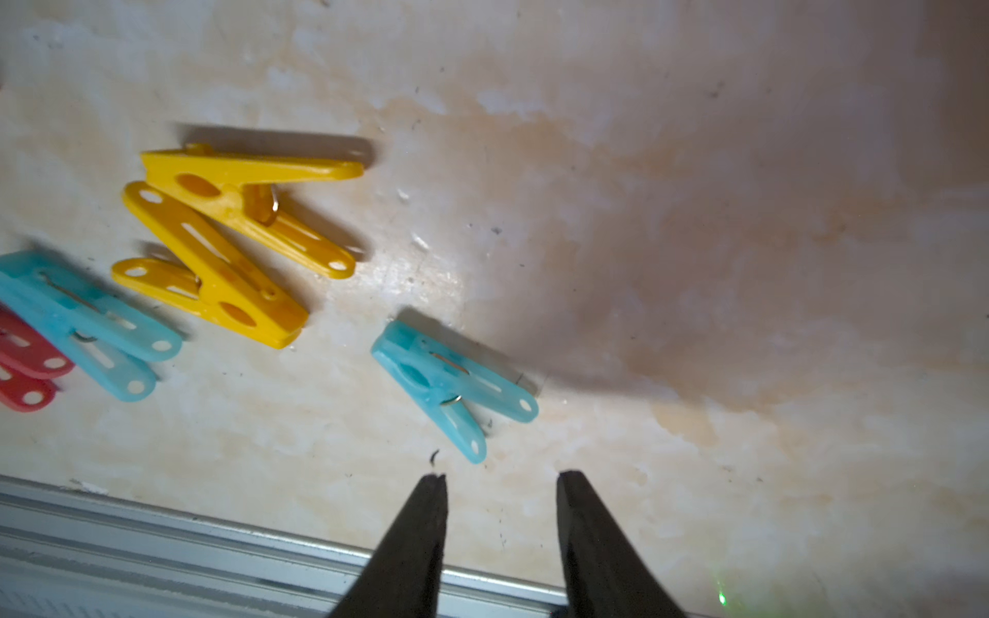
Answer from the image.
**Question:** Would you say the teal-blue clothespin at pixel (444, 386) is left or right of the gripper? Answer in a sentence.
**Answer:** With respect to the fingers, the teal-blue clothespin at pixel (444, 386) is located on the left.

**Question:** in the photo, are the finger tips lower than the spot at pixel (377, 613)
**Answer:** No.

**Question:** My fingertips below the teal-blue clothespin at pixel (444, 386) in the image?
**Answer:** Yes.

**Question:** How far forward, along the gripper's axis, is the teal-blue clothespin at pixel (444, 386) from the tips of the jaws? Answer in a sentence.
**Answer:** The forward offset of the teal-blue clothespin at pixel (444, 386) from the gripper's fingertips along the tool axis is 1 inch.

